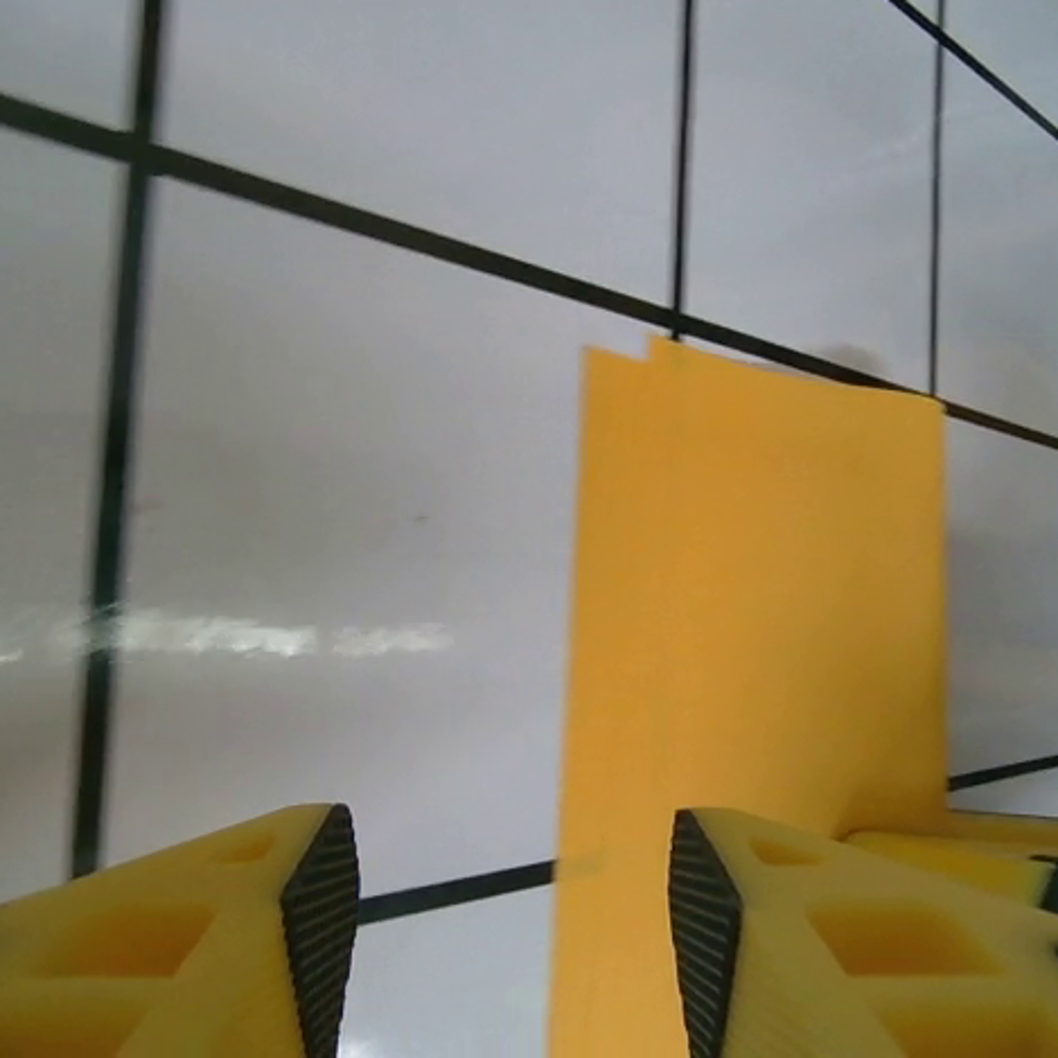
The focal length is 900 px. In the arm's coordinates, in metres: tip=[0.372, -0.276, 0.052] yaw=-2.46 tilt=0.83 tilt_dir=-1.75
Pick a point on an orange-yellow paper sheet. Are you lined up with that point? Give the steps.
Orange-yellow paper sheet: pixel (759, 628)
Spot straight below the gripper: (326, 774)
Error right in the image: about 0.099 m
Error up in the image: about 0.016 m
Image right, in the arm's axes = (cos(yaw), sin(yaw)) = (cos(-2.46), sin(-2.46)) = (-0.777, -0.630)
Image up, in the arm's axes = (-sin(yaw), cos(yaw)) = (0.630, -0.777)
Move = error right * image right + error up * image up = 0.099 * (-0.777, -0.630) + 0.016 * (0.630, -0.777) = (-0.067, -0.075) m
Target = tip + move = (0.372, -0.276) + (-0.067, -0.075) = (0.305, -0.351) m
Length of the move = sqrt((-0.067)^2 + (-0.075)^2) = 0.101 m
Lined up (within 0.02 m)? 0.101 >= 0.02, so no
